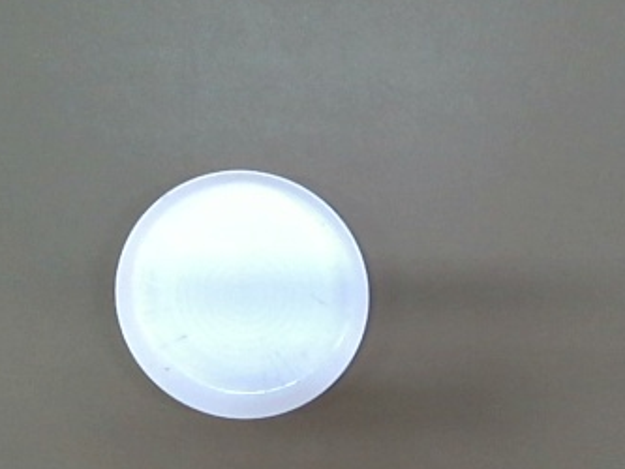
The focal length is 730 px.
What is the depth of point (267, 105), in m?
0.519
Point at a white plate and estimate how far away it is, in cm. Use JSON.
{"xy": [241, 284], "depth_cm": 54.0}
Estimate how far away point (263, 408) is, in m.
0.548
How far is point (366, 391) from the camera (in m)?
0.560
